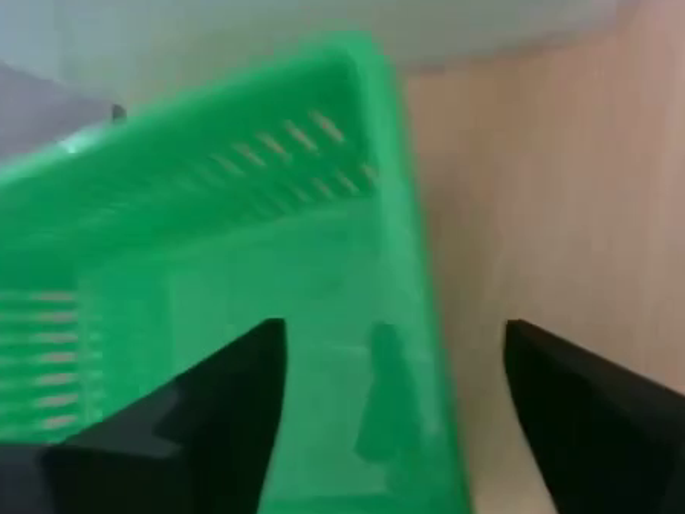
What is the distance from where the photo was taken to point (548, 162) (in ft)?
0.422

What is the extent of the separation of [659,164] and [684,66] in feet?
0.084

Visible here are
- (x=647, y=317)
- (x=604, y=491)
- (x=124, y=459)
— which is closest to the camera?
(x=124, y=459)

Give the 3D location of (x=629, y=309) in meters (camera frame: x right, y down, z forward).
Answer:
(0.069, 0.013, 0.117)

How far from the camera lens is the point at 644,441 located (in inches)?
2.39

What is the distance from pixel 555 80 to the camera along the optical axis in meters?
0.130

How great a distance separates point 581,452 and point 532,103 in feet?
0.304

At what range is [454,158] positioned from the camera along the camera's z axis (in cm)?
14.0

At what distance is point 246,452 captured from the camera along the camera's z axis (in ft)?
0.259

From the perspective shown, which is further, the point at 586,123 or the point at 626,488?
the point at 586,123

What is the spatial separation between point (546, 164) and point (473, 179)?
19 mm

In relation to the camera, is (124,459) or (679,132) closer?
(124,459)

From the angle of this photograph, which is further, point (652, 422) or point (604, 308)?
point (604, 308)

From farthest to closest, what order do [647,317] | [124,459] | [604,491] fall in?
[647,317]
[604,491]
[124,459]

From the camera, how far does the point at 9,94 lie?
185.5 cm

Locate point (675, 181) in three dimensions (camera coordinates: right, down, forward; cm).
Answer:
(8.0, -1.8, 11.7)

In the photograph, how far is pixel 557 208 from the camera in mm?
126

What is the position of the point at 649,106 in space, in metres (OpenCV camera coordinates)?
(0.076, -0.037, 0.121)

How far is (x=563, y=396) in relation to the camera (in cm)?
8.0

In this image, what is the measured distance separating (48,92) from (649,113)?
2.068 m

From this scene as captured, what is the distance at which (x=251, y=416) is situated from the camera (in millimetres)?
80

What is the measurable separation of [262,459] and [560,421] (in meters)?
0.051
